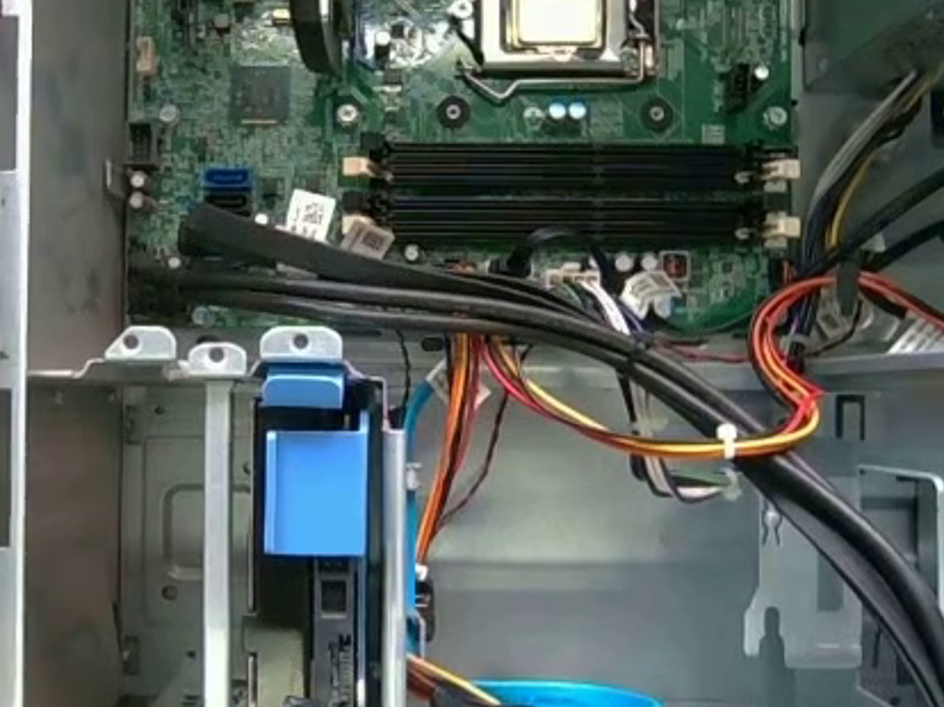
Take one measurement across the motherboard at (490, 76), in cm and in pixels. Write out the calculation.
Actual size: about 24.5 cm
Opposite edges: (131, 76), (790, 76)
Apparent size = 790 - 131 = 659 px
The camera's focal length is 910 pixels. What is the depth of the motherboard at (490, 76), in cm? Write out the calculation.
Depth = focal length * actual size / apparent size = 910 * 24.5 / 659 = 33.8 cm
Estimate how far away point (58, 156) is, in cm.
26.9
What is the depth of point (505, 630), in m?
0.34
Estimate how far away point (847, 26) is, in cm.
31.0
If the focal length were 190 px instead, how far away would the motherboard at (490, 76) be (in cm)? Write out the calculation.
Depth = focal length * actual size / apparent size = 190 * 24.5 / 659 = 7.1 cm
